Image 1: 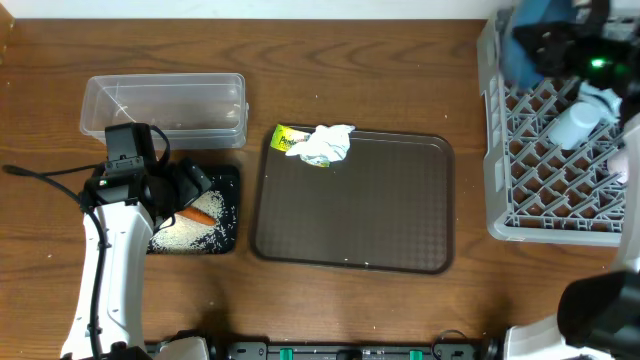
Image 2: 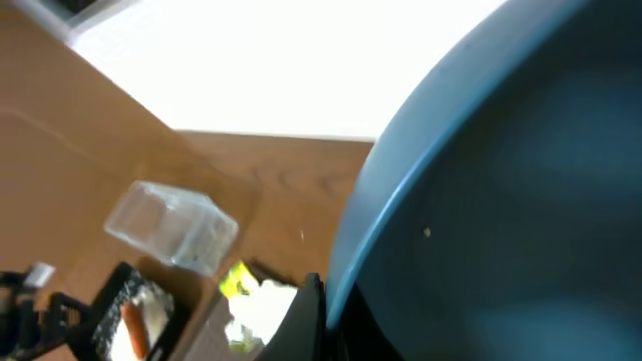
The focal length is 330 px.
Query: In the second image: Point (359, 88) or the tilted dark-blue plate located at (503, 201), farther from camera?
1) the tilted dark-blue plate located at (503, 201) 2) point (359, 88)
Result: 2) point (359, 88)
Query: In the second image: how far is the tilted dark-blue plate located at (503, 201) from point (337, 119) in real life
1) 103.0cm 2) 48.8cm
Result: 2) 48.8cm
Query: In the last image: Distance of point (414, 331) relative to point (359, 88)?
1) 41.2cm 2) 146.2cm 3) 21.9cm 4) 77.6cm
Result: 1) 41.2cm
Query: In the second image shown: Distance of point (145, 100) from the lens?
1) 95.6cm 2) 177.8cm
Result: 1) 95.6cm
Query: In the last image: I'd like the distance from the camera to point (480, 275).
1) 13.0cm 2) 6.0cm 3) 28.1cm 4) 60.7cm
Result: 1) 13.0cm
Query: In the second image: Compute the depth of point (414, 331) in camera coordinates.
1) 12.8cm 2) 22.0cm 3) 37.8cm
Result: 1) 12.8cm
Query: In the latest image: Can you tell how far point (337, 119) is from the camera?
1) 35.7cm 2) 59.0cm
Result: 2) 59.0cm
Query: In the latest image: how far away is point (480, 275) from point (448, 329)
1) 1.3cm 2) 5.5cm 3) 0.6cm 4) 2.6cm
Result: 4) 2.6cm
